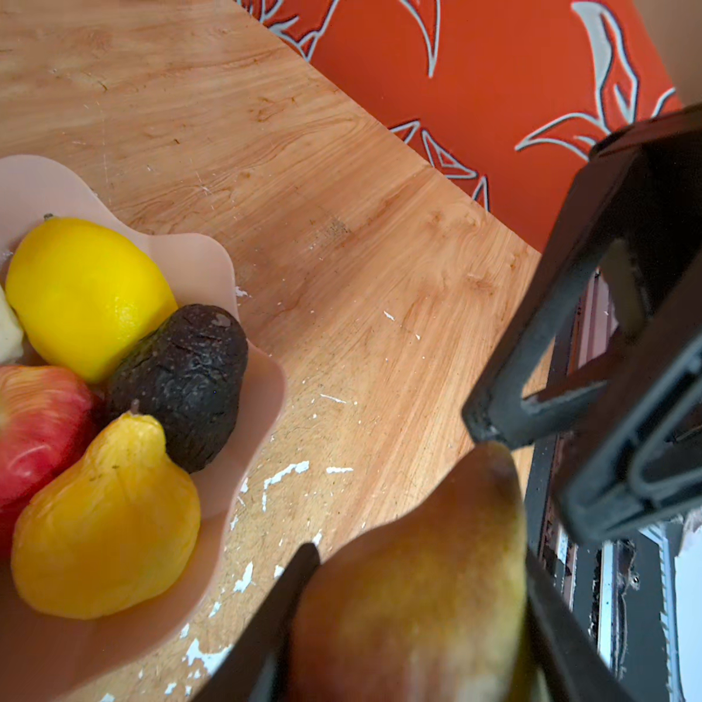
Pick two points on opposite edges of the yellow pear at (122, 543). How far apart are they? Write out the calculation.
Actual size ≈ 5.3 cm
Edges: (57, 477), (167, 589)
Size in the image = sqrt((167 - 57)^2 + (589 - 477)^2) = 157 px
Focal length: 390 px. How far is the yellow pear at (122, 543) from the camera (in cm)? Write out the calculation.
Distance = focal length * actual size / size in the image = 390 * 5.3 / 157 = 13.2 cm
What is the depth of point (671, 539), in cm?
39.5
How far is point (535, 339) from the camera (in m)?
0.10
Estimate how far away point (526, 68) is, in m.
0.54
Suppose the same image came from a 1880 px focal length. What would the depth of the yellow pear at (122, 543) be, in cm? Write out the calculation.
Distance = focal length * actual size / size in the image = 1880 * 5.3 / 157 = 63.5 cm
